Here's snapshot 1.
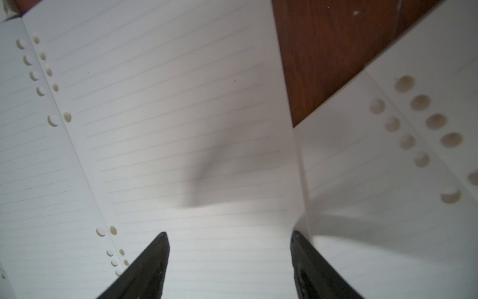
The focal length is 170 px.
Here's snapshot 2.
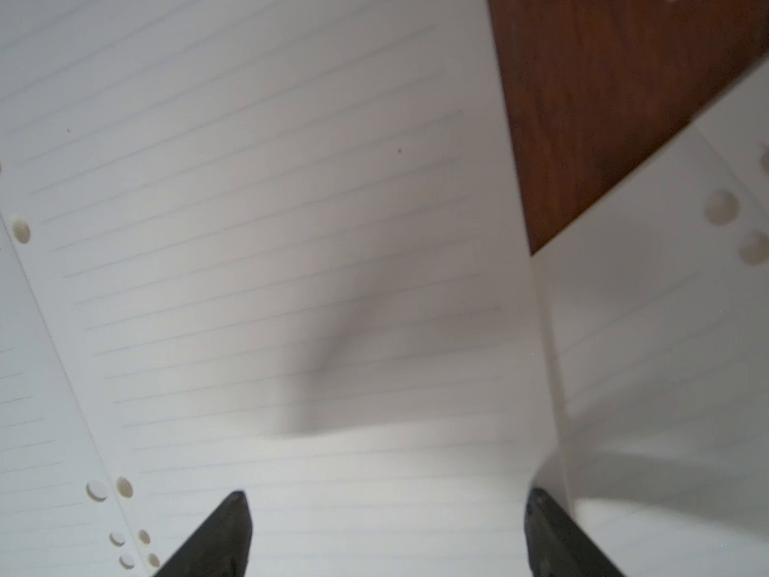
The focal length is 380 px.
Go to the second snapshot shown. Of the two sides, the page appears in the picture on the left.
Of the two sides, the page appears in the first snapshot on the left.
